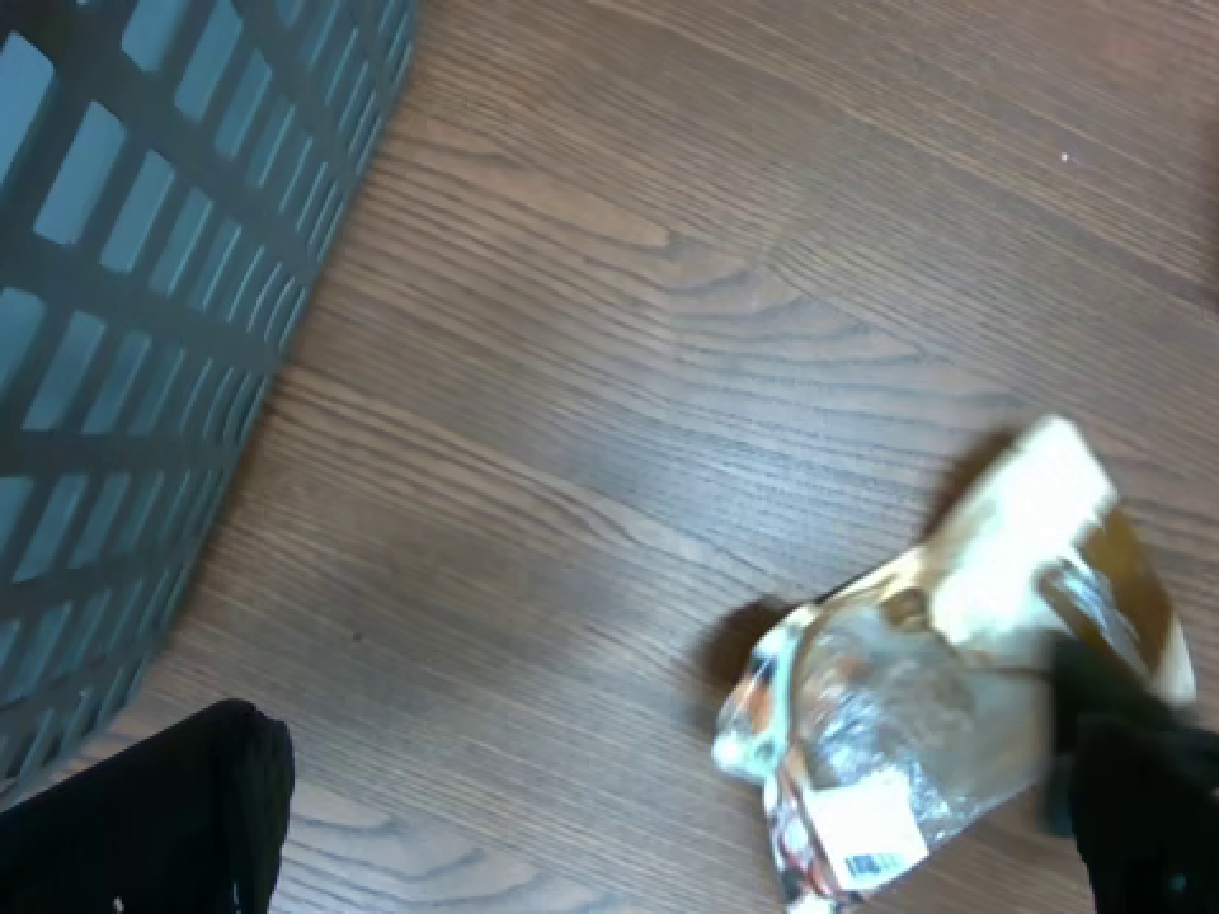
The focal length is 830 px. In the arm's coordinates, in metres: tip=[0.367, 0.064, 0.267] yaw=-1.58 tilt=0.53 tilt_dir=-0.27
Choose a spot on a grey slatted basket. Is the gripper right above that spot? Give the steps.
Grey slatted basket: pixel (115, 148)
Spot straight below the gripper: (578, 566)
Error right in the image ≈ -0.100 m
Error up in the image ≈ 0.097 m
Image right, in the arm's axes = (cos(yaw), sin(yaw)) = (cos(-1.58), sin(-1.58)) = (-0.009, -1.000)
Image up, in the arm's axes = (-sin(yaw), cos(yaw)) = (1.000, -0.009)
Move = error right × image right + error up × image up = -0.100 × (-0.009, -1.000) + 0.097 × (1.000, -0.009) = (0.098, 0.099) m
Target = tip + move = (0.367, 0.064) + (0.098, 0.099) = (0.465, 0.163) m
Length of the move = √(0.098² + 0.099²) = 0.139 m
Lined up (within 0.02 m)? 0.139 ≥ 0.02, so no
